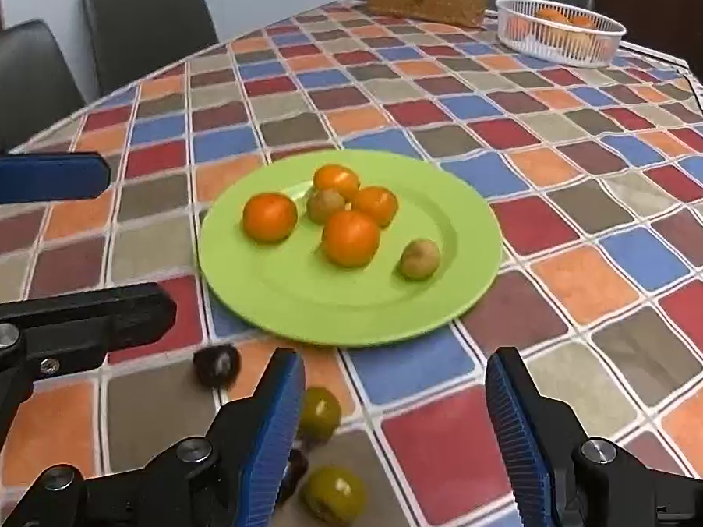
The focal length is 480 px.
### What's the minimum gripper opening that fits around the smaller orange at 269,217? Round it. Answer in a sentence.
Measured across, the smaller orange at 269,217 comes to 0.04 m.

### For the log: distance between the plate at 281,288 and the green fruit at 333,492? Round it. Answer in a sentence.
The real-world distance between the plate at 281,288 and the green fruit at 333,492 is approximately 0.15 m.

